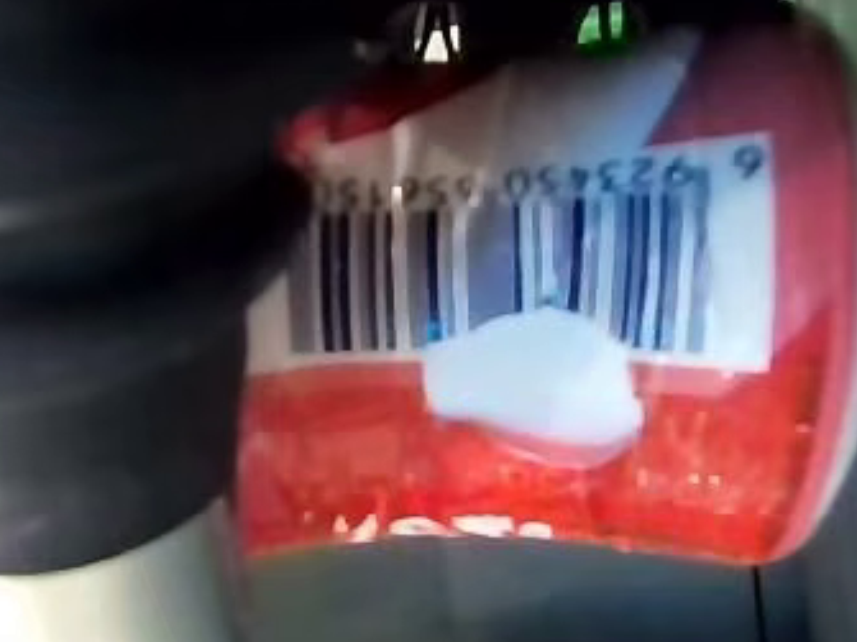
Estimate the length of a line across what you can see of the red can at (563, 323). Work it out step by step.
True span ≈ 5.4 cm
Opposite edges: (561, 539), (566, 60)
Apparent span = √((566 − 561)² + (539 − 60)²) = 479 px
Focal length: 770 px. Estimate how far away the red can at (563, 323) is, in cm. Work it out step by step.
Depth = focal length × true span / apparent span = 770 × 5.4 / 479 = 8.7 cm
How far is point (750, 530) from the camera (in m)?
0.086
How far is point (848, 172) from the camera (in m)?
0.076
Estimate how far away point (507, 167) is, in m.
0.083
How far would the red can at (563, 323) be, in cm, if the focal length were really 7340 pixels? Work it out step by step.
Depth = focal length × true span / apparent span = 7340 × 5.4 / 479 = 82.7 cm
